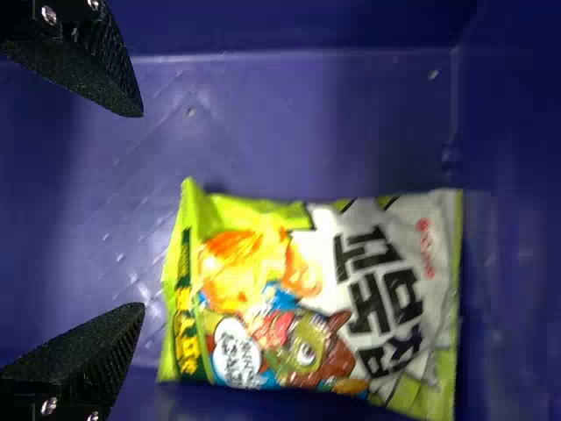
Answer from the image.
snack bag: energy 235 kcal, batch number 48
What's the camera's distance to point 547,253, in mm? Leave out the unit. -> 173
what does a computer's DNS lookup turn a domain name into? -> An IP address
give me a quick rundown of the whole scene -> A colourful packet with large Korean lettering and cartoon artwork lies in what looks like a blue bin. Two black textured gripper fingers reach in from the left edge. The image is a bit blurry, and the rest of the blue surface is mostly empty.
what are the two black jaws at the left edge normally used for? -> Gripping and picking up objects
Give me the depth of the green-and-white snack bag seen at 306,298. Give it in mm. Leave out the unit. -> 249
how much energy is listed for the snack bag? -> 235 kcal
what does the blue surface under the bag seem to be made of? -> It looks like smooth, slightly shiny plastic.
